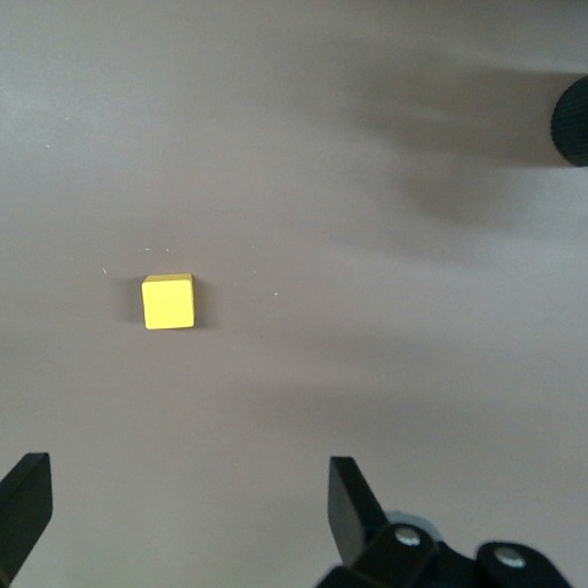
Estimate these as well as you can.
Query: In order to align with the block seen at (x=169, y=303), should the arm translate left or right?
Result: left
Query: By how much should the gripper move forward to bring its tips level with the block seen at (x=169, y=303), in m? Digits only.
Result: 0.323
